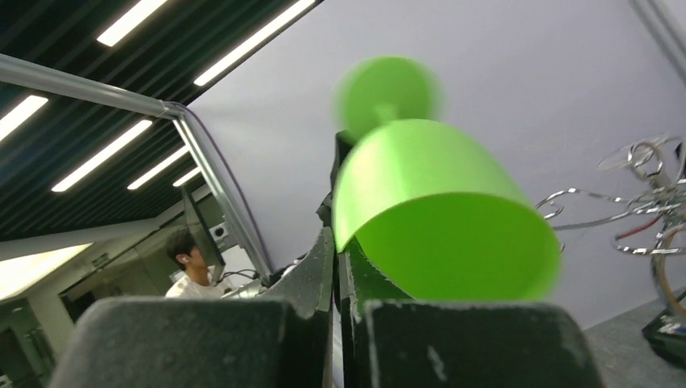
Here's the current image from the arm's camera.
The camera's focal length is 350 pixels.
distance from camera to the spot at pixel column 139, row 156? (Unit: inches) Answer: 138.8 in
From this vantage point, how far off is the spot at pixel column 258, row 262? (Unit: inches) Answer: 35.6 in
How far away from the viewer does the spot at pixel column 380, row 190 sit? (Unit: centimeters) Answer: 11.7 cm
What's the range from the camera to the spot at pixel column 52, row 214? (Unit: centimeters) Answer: 358.3 cm
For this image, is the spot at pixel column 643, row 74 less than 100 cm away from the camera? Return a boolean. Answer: true
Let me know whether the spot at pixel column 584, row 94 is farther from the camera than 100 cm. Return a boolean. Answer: false
